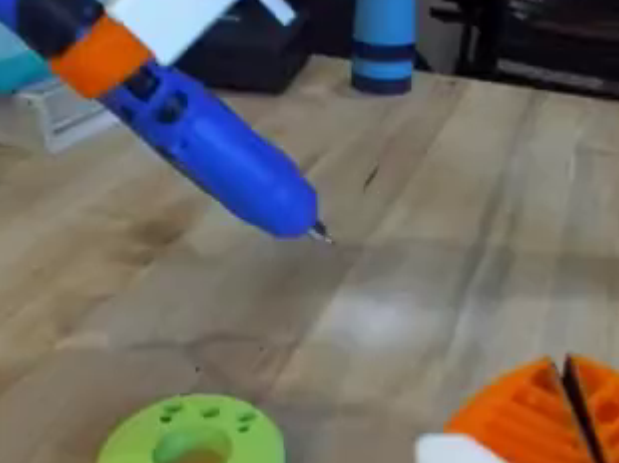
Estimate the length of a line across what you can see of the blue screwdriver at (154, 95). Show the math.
Physical span ≈ 3.1 cm
Endpoints: (130, 125), (175, 71)
Span in pixels = √((175 − 130)² + (125 − 71)²) = 70 px
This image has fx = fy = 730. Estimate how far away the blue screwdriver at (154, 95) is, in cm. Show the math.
Distance from the camera = focal length × physical span ÷ span in pixels = 730 × 3.1 ÷ 70 = 32.3 cm
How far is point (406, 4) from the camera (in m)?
0.815
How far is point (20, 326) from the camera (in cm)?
45.8
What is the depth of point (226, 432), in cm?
36.8
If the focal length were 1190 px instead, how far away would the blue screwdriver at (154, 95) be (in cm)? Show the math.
Distance from the camera = focal length × physical span ÷ span in pixels = 1190 × 3.1 ÷ 70 = 52.7 cm
